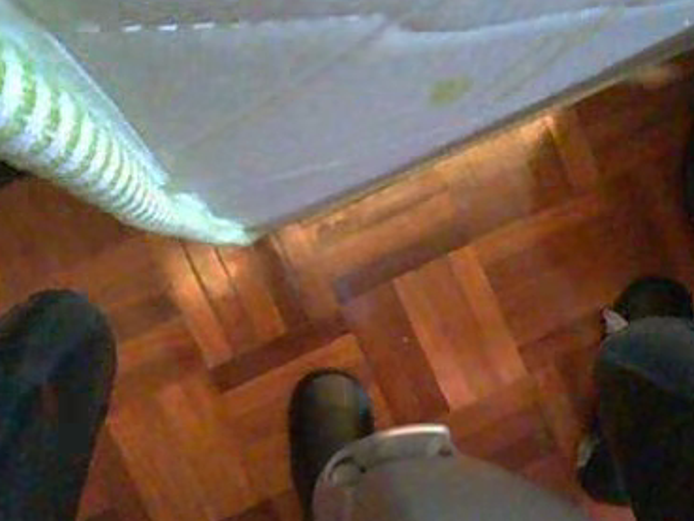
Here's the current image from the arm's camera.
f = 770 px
Seen from the camera, the spot at <290, 354> lies at a depth of 0.654 m.
distance from the spot at <328, 439> to the spot at <614, 164> is roughly 0.340 m
Between the spot at <328, 439> and the spot at <53, 457>, the one closer to the camera is the spot at <53, 457>.
The direct distance between the spot at <217, 207> and the spot at <358, 307> works out to 0.465 m.
